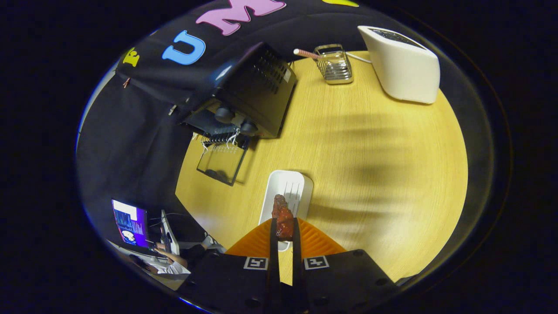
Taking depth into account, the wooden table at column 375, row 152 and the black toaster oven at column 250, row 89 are 10.5 in apart.
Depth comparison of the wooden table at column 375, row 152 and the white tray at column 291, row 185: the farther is the white tray.
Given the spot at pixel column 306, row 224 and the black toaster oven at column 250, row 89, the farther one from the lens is the black toaster oven at column 250, row 89.
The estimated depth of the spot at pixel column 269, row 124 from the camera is 11.6 in.
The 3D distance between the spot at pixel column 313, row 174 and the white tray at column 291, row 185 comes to 1.9 in.
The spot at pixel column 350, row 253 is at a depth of 2.5 in.
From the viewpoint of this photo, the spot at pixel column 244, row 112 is 9.5 in away.
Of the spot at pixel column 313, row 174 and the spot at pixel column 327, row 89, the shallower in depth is the spot at pixel column 313, row 174.
